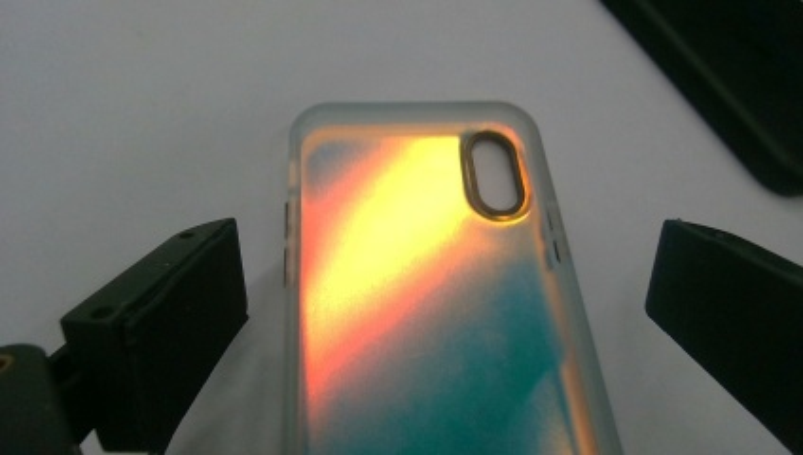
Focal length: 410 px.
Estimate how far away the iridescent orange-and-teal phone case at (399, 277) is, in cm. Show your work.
Actual size ~ 8.1 cm
Opposite edges: (285, 277), (574, 277)
Apparent size = 574 - 285 = 289 px
Depth = focal length * actual size / apparent size = 410 * 8.1 / 289 = 11.5 cm
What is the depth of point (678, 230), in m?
0.082
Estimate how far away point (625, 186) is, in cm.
13.4
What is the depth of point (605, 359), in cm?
10.9
